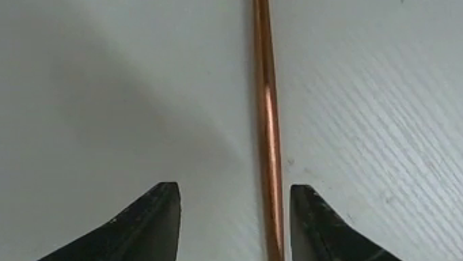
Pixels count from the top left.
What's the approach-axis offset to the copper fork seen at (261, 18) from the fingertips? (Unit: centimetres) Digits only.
7
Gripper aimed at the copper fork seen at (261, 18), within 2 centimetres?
yep
